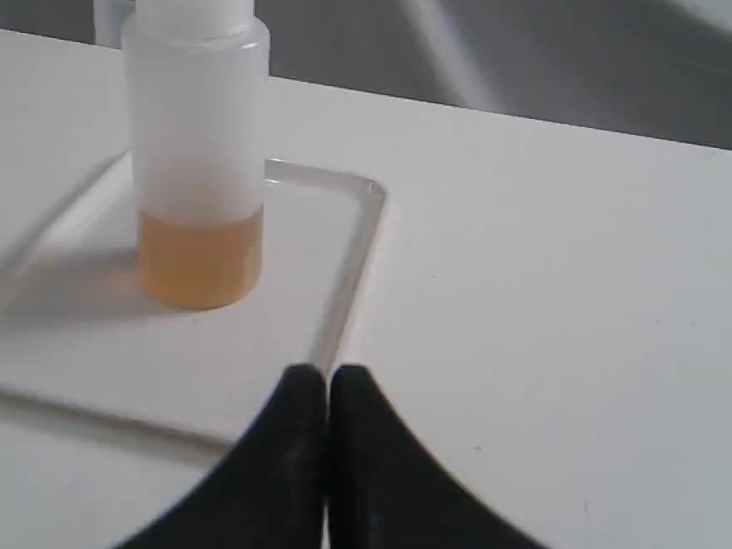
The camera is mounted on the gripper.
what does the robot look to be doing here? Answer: The gripper seems to be working near a squeeze-type bottle standing on a tray, maybe about to pick it up.
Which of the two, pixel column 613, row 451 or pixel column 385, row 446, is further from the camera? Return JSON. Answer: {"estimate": "pixel column 613, row 451"}
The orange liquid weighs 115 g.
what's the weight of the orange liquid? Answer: 115 g
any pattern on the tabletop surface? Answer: mostly plain and smooth
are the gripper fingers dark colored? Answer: Yes, they're dark.
